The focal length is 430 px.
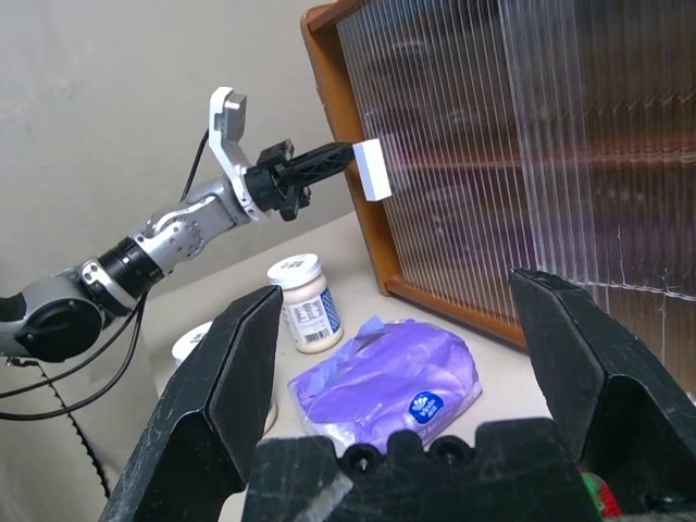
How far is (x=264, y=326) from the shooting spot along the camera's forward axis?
0.096m

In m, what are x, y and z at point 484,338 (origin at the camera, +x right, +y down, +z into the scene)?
(0.126, 0.073, 0.393)

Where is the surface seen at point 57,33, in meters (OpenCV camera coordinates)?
(-0.593, -0.460, 0.853)

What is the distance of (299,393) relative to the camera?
31.3cm

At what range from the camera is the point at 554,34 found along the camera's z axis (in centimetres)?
25.0

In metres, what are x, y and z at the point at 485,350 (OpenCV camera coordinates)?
(0.121, 0.080, 0.375)

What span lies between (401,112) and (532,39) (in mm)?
142

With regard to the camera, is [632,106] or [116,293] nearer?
[632,106]

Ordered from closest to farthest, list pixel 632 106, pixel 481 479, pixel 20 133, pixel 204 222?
1. pixel 481 479
2. pixel 632 106
3. pixel 204 222
4. pixel 20 133

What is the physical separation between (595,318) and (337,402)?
227mm

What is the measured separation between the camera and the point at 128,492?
0.188ft

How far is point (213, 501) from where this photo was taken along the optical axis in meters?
0.071

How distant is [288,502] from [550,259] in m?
0.300

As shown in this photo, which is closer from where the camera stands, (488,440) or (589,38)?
(488,440)

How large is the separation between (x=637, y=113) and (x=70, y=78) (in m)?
1.035

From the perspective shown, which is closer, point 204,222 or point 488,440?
point 488,440

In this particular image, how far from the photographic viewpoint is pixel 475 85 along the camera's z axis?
0.305 m

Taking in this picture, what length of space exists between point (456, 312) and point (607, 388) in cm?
36.3

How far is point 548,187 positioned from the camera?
0.289 metres

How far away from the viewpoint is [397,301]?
50.8 cm

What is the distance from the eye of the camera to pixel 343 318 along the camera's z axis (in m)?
0.501

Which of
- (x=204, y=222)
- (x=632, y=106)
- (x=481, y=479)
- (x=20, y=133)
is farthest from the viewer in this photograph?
(x=20, y=133)

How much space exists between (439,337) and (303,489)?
0.270m
